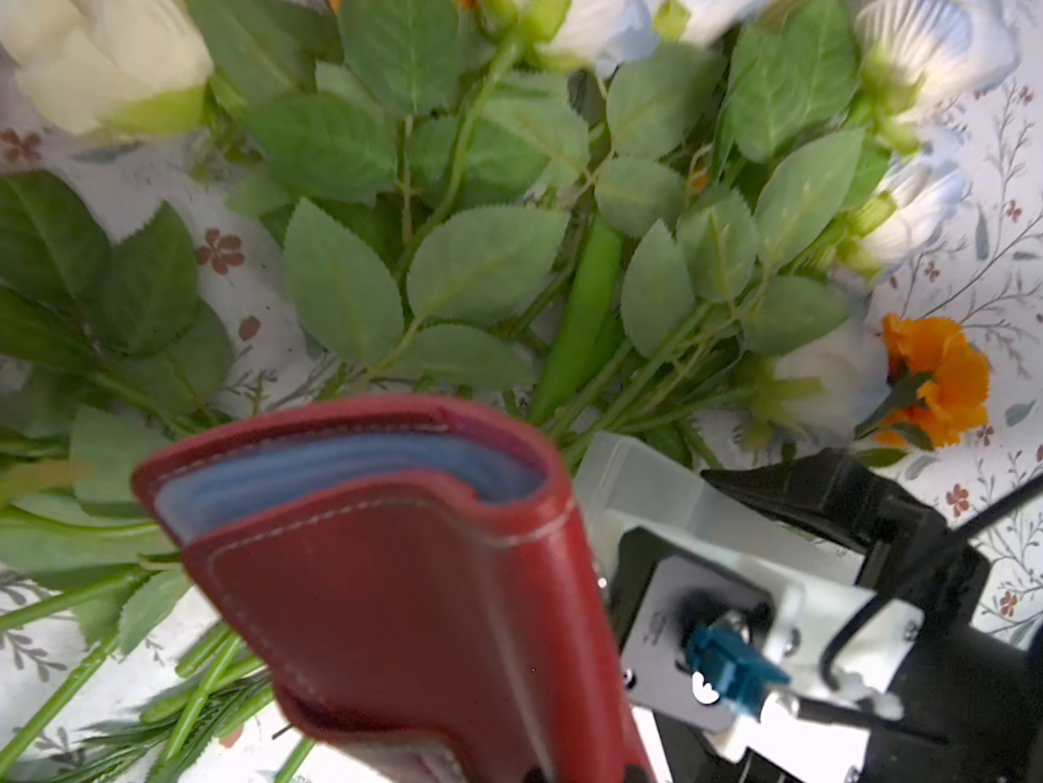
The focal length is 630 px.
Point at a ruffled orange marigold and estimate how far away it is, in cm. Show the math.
Pixel: (930, 351)
Opposite edges: (935, 317), (935, 446)
Size in pixels = 446 - 317 = 129 px
Actual size ≈ 6.5 cm
Depth = focal length × actual size / size in pixels = 630 × 6.5 / 129 = 31.7 cm
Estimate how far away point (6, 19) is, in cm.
18.6
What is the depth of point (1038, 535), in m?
0.411
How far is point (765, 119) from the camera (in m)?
0.260
